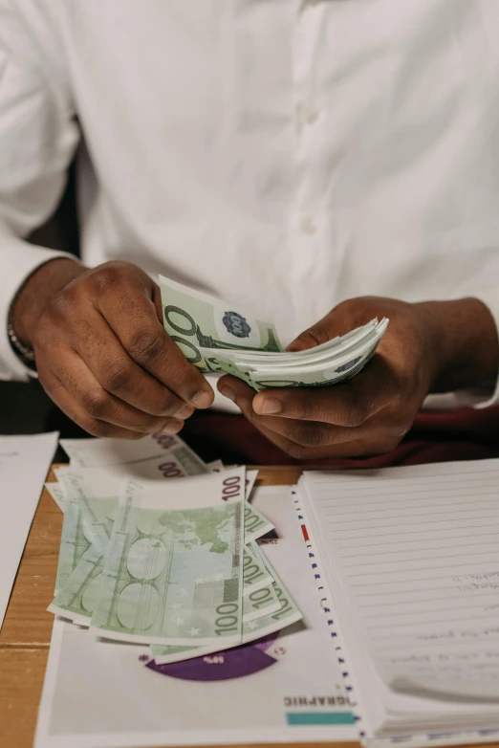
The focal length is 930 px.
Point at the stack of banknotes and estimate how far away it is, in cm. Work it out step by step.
Pixel: (162, 549)
Edges: (61, 467), (270, 633)
Apparent size = sqrt((270 - 61)^2 + (633 - 467)^2) = 267 px
Physical size: about 16.0 cm
Distance from the camera = focal length * physical size / apparent size = 930 * 16.0 / 267 = 55.7 cm
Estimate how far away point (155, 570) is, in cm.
54.1
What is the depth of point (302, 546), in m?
0.57
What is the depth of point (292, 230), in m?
0.75
